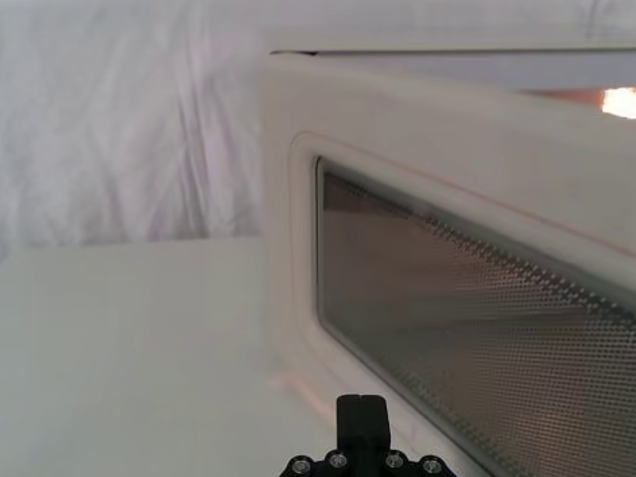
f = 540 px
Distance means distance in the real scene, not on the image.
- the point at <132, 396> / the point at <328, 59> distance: 301 millimeters
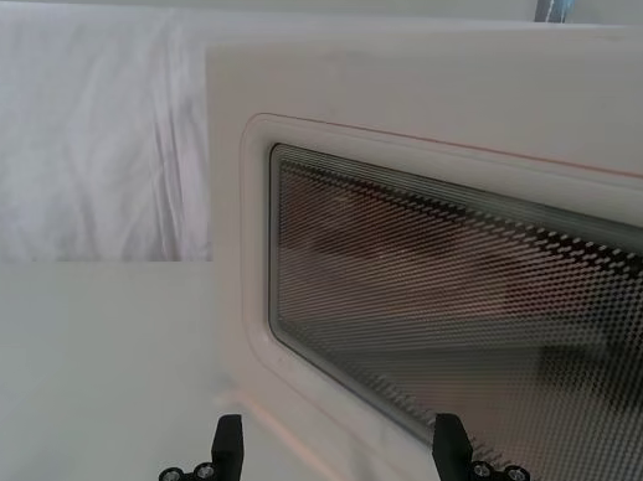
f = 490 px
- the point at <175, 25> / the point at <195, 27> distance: 24 millimeters
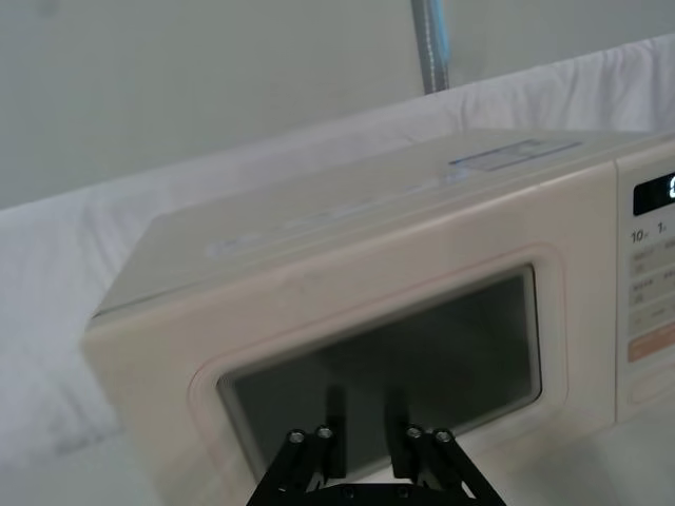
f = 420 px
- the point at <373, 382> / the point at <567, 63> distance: 644 millimeters
